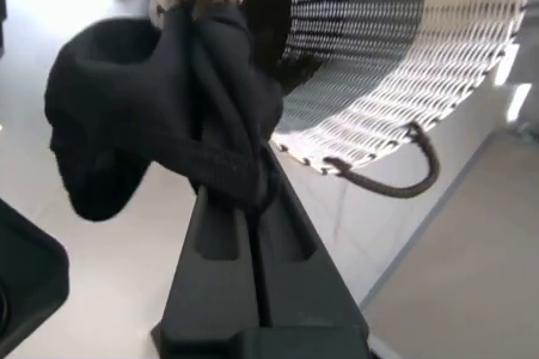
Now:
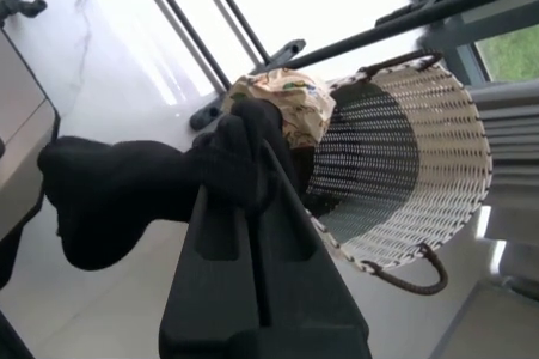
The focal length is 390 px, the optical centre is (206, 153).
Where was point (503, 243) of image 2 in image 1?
[527, 86]
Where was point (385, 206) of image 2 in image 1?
[374, 69]
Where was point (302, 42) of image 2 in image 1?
out of view
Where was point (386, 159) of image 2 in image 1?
[380, 3]
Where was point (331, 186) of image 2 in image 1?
[312, 46]
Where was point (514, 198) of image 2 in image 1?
out of view
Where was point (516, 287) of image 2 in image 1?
[535, 133]
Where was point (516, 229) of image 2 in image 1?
out of view
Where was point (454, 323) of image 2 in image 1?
[459, 178]
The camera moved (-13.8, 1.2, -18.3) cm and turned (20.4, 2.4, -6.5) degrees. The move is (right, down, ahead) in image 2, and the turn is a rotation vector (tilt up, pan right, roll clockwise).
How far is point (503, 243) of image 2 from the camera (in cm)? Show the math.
Match in image 1: (527, 86)
Lens distortion: too large to triangulate
Estimated depth ≈ 141.9 cm
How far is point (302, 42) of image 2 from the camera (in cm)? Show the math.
Match in image 1: out of view, so can't triangulate
Estimated depth ≈ 105.8 cm
